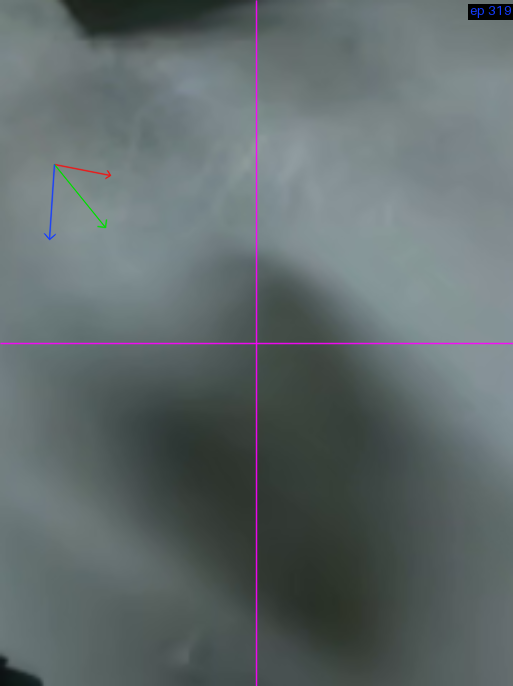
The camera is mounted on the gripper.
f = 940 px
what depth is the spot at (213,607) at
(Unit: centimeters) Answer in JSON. {"value_cm": 15.7}
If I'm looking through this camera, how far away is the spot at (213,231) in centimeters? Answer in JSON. {"value_cm": 16.1}
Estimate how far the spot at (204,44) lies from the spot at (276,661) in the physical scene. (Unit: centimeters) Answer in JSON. {"value_cm": 10.4}
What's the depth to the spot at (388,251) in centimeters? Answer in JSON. {"value_cm": 15.6}
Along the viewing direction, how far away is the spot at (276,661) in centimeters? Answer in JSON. {"value_cm": 15.4}
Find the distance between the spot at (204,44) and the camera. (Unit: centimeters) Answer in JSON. {"value_cm": 16.3}
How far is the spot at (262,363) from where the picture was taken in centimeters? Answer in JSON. {"value_cm": 15.8}
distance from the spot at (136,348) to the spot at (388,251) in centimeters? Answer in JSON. {"value_cm": 4.6}
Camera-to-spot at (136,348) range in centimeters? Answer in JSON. {"value_cm": 16.2}
